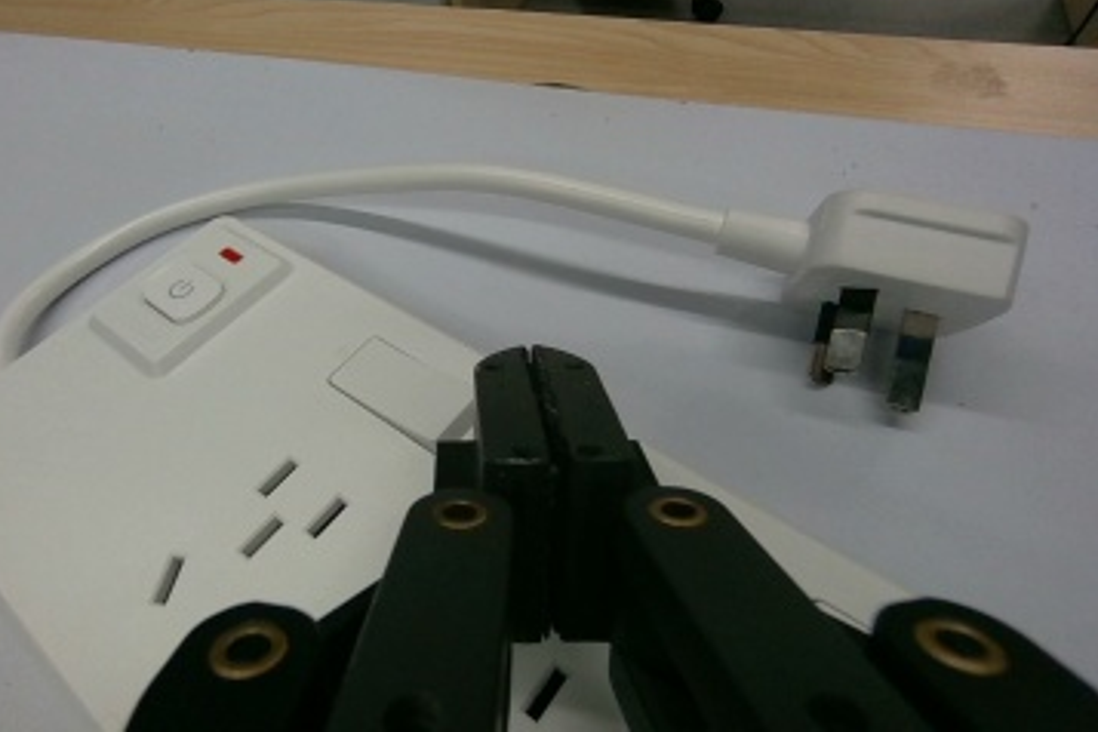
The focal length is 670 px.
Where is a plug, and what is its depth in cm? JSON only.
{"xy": [902, 262], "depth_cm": 12.3}
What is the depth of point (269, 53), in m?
0.315
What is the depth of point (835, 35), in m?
0.273
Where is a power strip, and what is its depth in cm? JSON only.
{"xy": [176, 475], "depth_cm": 11.7}
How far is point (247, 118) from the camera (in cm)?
23.7
